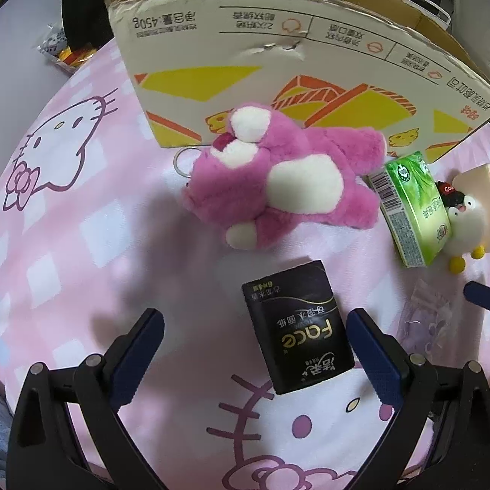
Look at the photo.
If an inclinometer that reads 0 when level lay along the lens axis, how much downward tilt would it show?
77 deg
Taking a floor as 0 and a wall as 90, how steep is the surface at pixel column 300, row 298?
10 deg
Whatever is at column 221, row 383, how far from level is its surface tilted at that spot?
0 deg
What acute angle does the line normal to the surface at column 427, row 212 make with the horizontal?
81 deg
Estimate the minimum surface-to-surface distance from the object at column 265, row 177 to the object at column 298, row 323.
0.015 m
